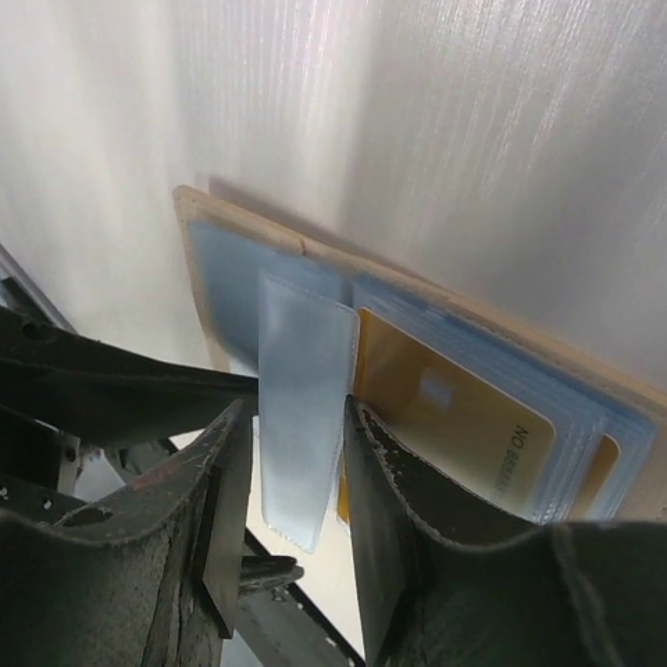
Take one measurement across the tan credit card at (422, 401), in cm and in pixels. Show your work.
True size ≈ 5.2 cm
Edge pixels: (358, 362), (540, 474)
Size in pixels = √((540 - 358)² + (474 - 362)²) = 214 px
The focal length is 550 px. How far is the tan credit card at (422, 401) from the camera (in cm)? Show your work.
Depth = focal length × true size / size in pixels = 550 × 5.2 / 214 = 13.4 cm
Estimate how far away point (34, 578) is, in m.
0.035
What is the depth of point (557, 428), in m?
0.111
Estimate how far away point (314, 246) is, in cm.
15.0
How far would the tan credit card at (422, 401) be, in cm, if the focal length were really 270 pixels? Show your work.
Depth = focal length × true size / size in pixels = 270 × 5.2 / 214 = 6.6 cm
